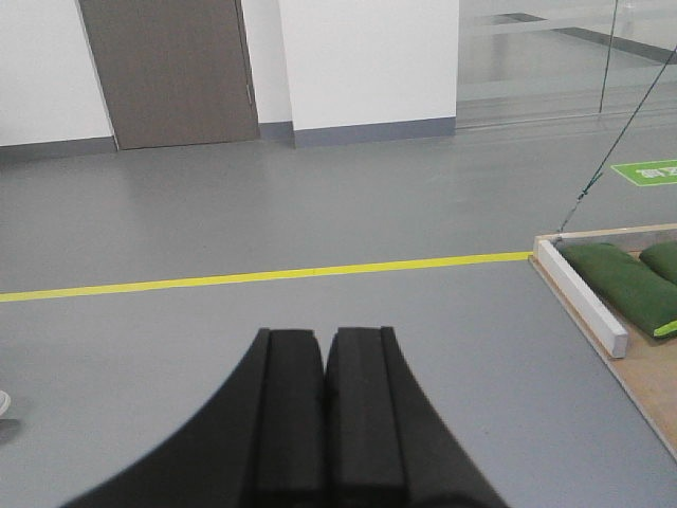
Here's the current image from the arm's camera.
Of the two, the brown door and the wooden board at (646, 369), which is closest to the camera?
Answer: the wooden board
